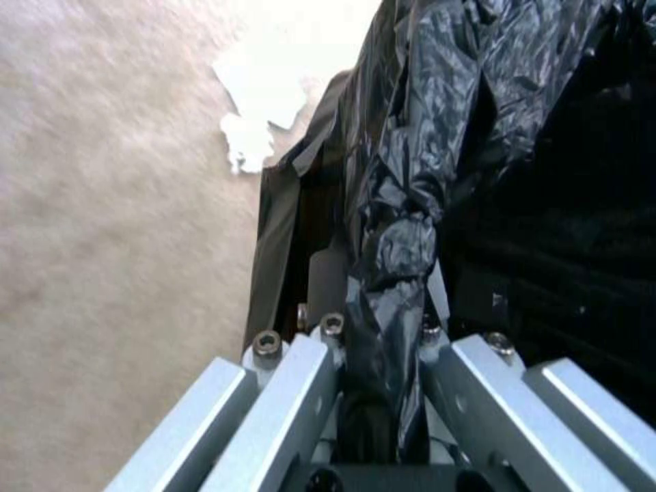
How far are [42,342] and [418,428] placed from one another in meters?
0.366

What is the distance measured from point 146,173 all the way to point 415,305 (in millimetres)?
396

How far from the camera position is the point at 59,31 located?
1.331 ft

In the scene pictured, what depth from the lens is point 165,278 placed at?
1.219 feet

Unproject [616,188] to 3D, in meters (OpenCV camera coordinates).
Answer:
(0.145, -0.021, 0.166)

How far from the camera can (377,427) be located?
90mm

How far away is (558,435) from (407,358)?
0.036m

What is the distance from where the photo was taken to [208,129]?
451 mm

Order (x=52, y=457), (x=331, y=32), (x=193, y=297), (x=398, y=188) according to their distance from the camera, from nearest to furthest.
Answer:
1. (x=398, y=188)
2. (x=52, y=457)
3. (x=193, y=297)
4. (x=331, y=32)

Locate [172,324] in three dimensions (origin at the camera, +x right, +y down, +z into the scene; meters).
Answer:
(-0.167, 0.066, 0.360)

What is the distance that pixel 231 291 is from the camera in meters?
0.397

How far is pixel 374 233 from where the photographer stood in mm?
97

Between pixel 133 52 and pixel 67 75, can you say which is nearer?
pixel 67 75

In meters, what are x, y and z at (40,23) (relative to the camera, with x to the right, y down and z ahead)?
(-0.344, -0.199, 0.399)

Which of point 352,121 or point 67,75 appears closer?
point 352,121

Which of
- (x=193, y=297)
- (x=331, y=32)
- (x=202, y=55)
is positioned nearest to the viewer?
(x=193, y=297)

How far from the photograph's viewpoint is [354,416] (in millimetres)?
93

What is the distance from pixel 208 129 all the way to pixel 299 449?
0.431 meters

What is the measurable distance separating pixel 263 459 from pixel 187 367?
0.326m

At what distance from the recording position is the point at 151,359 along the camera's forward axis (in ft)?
1.123

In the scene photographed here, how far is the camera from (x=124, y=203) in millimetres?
377

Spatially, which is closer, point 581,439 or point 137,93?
point 581,439

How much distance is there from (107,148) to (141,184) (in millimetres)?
49
